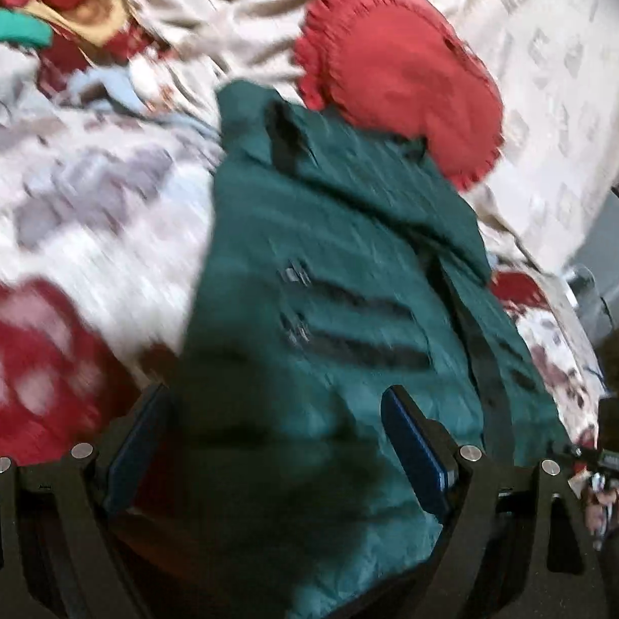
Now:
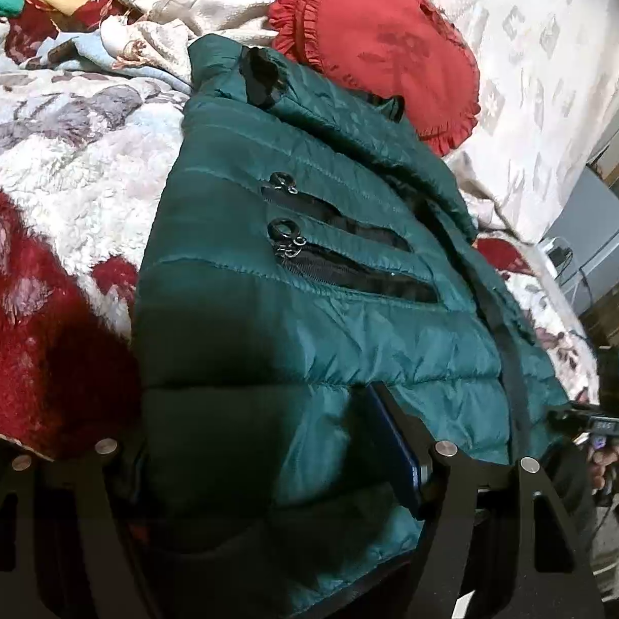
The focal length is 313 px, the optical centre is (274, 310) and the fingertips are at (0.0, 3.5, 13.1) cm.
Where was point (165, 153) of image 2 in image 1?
[196, 229]
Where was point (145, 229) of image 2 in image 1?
[181, 315]
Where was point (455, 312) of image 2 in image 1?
[444, 376]
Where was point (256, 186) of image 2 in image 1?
[275, 277]
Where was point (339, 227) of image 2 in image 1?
[346, 307]
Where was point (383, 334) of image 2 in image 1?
[370, 403]
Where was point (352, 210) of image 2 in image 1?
[361, 284]
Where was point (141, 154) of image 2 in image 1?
[174, 231]
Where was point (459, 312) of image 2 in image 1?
[447, 376]
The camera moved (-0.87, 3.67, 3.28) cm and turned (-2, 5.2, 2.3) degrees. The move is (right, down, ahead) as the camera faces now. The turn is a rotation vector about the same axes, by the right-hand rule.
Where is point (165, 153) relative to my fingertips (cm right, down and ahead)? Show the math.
In image 1: (196, 229)
Lens distortion: too large to triangulate
Depth ≈ 17.0 cm
Right of the camera ≈ -6.9 cm
Down from the camera ≈ -9.8 cm
Offset = (right, down, depth) − fingertips = (-6.9, -9.8, 17.0) − (0.0, 3.5, 13.1) = (-6.9, -13.3, 3.9) cm
Is that point where the fingertips would close? no
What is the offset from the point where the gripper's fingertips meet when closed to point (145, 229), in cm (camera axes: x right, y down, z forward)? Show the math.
In image 1: (181, 315)
Lens distortion: too large to triangulate
Depth ≈ 13.1 cm
Right of the camera ≈ -5.9 cm
Down from the camera ≈ -3.7 cm
Offset = (right, down, depth) − fingertips = (-5.9, -3.7, 13.1) − (0.0, 3.5, 13.1) = (-5.9, -7.2, 0.0) cm
Is that point where the fingertips would close? no
